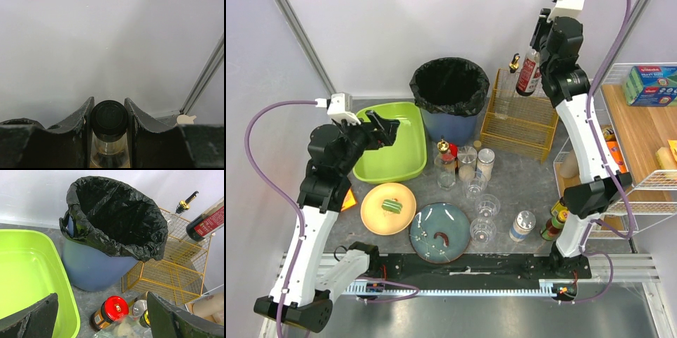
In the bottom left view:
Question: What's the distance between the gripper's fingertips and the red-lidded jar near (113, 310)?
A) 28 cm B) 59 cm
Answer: A) 28 cm

